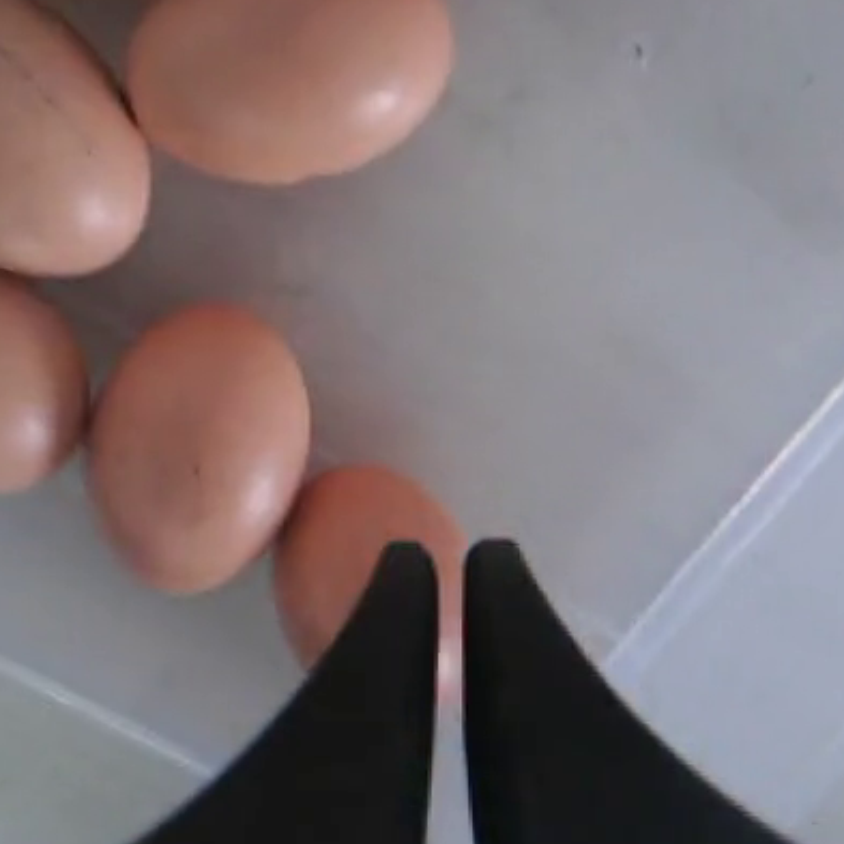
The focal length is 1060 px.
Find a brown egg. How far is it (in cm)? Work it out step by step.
Position in the image: (299, 54)
Endpoints: (129, 61), (452, 61)
Size in pixels = 452 − 129 = 323 px
Real size ≈ 5.5 cm
Distance = focal length × real size ÷ size in pixels = 1060 × 5.5 ÷ 323 = 18.0 cm
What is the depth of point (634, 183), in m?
0.242
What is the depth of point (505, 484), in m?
0.262
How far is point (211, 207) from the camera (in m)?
0.227
